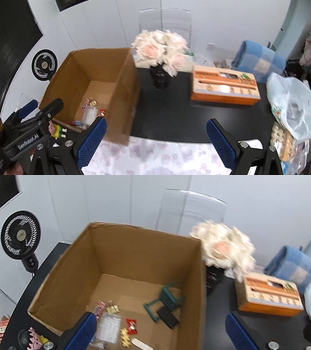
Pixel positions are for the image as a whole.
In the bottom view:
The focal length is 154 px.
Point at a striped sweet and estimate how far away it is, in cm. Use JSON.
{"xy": [98, 311], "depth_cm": 40.1}
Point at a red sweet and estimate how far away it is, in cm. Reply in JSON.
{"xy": [131, 325], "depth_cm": 38.5}
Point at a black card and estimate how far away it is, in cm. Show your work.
Location: (169, 319)
Endpoints: (160, 307), (175, 326)
Span in the image = sqrt((175 - 160)^2 + (326 - 307)^2) = 24 px
Real span: about 6.7 cm
Depth = focal length * real span / span in the image = 154 * 6.7 / 24 = 43.0 cm
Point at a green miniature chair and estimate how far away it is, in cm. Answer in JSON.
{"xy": [166, 301], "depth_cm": 41.4}
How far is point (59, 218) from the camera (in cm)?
125.9
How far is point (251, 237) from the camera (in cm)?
117.5
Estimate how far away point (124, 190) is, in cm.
103.7
